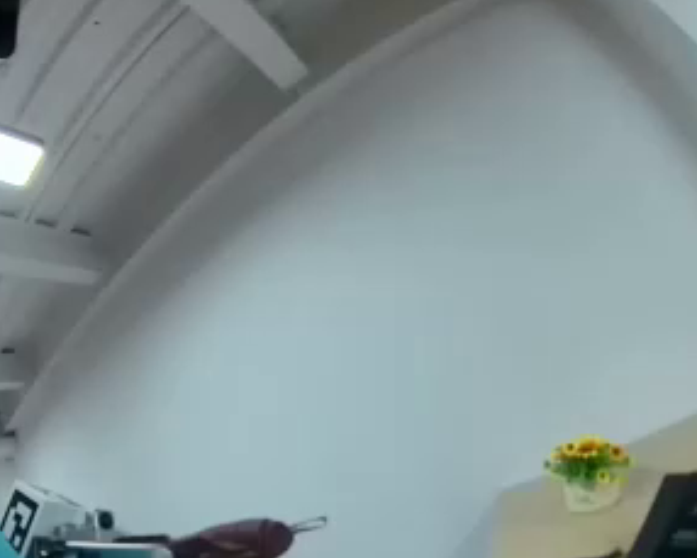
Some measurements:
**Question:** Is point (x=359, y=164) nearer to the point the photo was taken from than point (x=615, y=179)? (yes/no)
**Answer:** no

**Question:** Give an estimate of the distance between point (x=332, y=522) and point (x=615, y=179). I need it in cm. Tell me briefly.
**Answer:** 167 cm or so.

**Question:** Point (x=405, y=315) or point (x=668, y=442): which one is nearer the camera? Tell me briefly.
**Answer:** Point (x=668, y=442), I think.

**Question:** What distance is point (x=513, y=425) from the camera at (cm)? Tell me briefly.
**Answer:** Around 109 cm.

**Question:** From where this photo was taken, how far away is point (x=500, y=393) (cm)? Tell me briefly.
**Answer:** It's about 114 cm away.

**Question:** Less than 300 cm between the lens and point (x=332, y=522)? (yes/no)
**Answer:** yes

